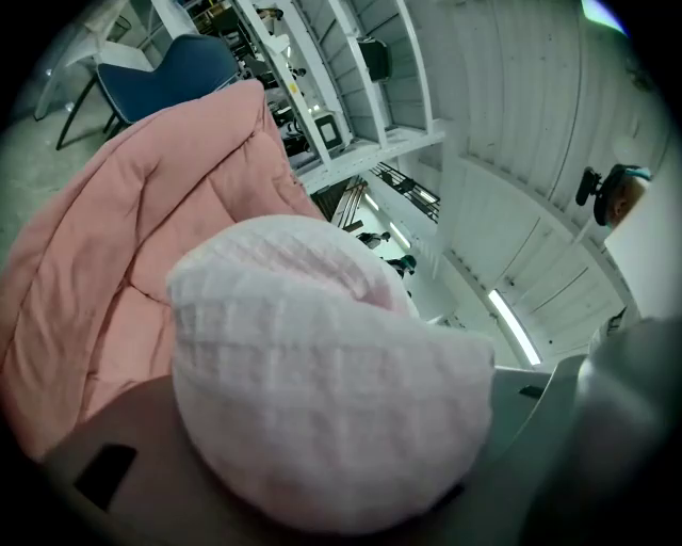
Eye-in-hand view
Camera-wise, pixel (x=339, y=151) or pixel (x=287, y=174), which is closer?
pixel (x=287, y=174)
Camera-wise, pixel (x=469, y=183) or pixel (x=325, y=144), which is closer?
pixel (x=325, y=144)
